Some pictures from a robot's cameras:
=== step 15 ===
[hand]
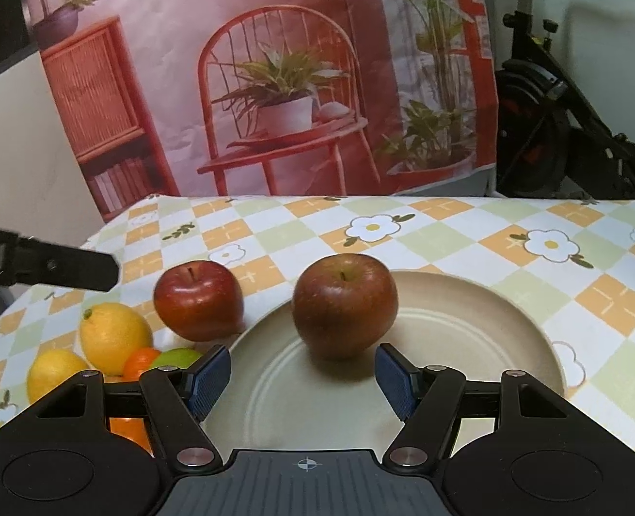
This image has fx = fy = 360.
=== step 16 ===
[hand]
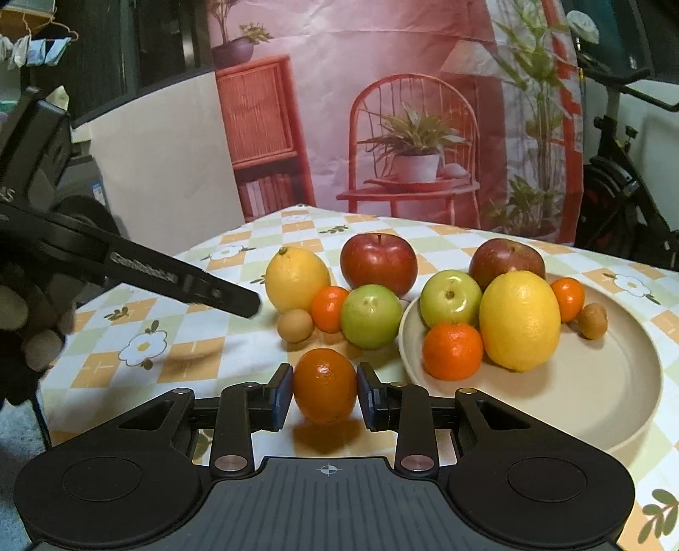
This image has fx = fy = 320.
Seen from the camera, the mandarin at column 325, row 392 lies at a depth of 13.1 centimetres.
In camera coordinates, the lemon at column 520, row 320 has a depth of 15.2 centimetres.
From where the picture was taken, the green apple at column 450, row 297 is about 20.1 centimetres away.
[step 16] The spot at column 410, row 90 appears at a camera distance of 73.2 centimetres.
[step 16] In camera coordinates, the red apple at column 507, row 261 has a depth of 20.1 centimetres.
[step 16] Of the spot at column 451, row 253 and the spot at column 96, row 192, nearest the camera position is the spot at column 451, row 253.
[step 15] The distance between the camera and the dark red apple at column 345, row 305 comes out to 19.6 centimetres.
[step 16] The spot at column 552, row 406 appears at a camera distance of 14.5 centimetres.
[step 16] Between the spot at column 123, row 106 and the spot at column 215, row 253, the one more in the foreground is the spot at column 215, row 253.
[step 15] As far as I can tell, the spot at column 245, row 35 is 71.5 centimetres from the camera.
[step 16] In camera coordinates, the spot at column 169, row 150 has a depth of 102.3 centimetres.
